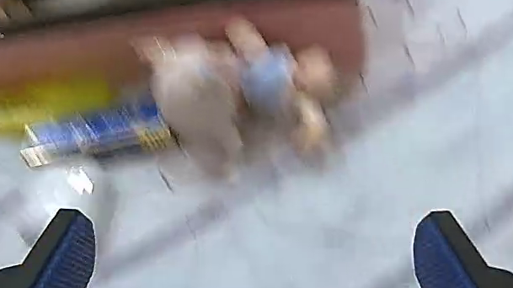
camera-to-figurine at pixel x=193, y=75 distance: 0.208 m.
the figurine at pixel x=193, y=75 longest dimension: 0.062 m.
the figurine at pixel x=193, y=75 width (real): 0.034 m.
